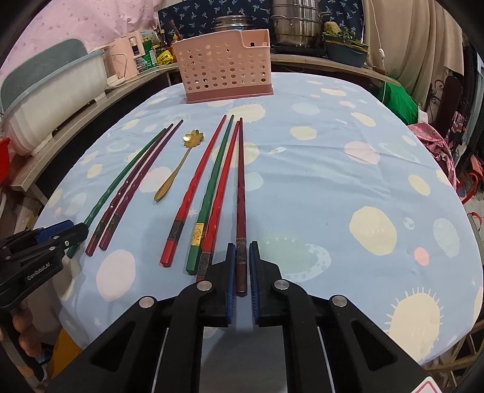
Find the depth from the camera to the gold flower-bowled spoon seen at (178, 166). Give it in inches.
8.0 inches.
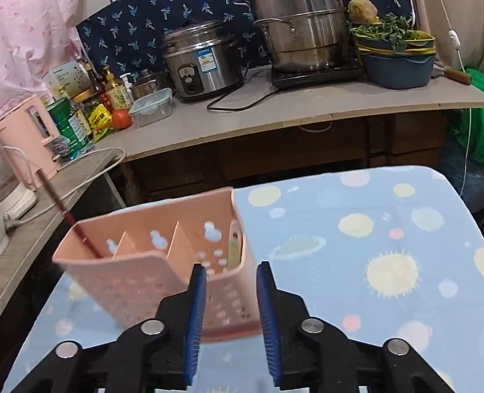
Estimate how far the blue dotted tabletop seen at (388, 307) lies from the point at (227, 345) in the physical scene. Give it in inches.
6.8 inches.
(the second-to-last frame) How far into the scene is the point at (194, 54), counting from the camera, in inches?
10.5 inches.
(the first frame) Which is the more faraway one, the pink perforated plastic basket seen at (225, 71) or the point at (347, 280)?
The pink perforated plastic basket seen at (225, 71).
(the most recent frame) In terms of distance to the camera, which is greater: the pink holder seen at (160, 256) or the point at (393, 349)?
The pink holder seen at (160, 256).
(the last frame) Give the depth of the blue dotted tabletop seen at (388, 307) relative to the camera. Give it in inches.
9.8 inches.
